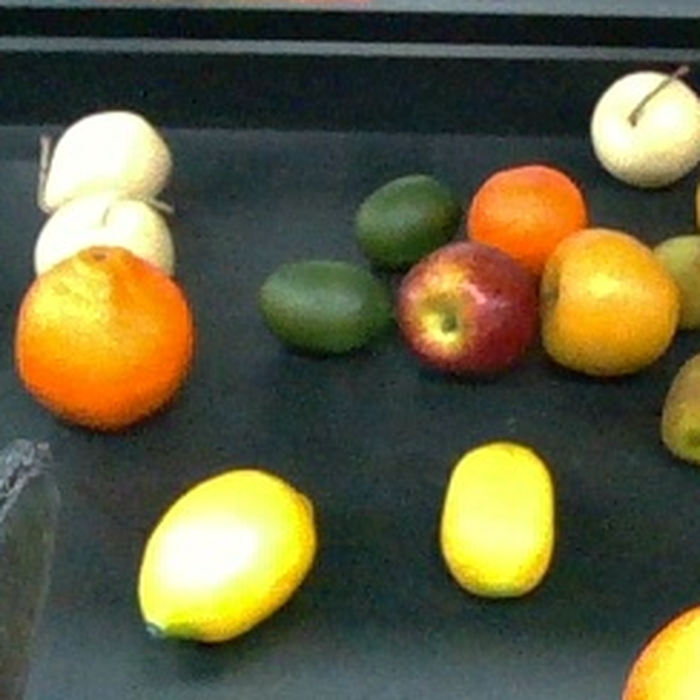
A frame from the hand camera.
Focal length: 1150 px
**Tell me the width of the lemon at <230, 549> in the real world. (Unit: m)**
0.096 m

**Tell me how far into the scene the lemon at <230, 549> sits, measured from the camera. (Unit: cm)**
54.7 cm

